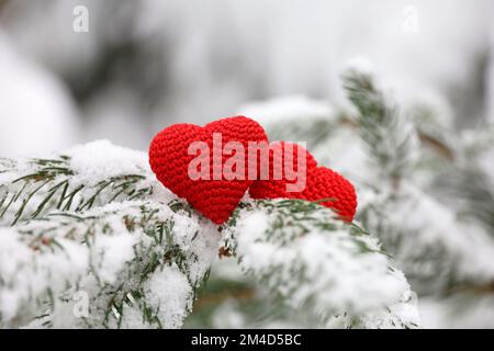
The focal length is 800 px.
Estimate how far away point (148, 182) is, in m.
0.384
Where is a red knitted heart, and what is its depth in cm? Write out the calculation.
Position in the image: (180, 160)
Edges: (152, 168), (266, 140)
Apparent span = √((266 - 152)² + (168 - 140)²) = 117 px
Physical span ≈ 5.3 cm
Depth = focal length × physical span / apparent span = 800 × 5.3 / 117 = 36.2 cm
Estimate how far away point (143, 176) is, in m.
0.384
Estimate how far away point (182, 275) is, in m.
0.342
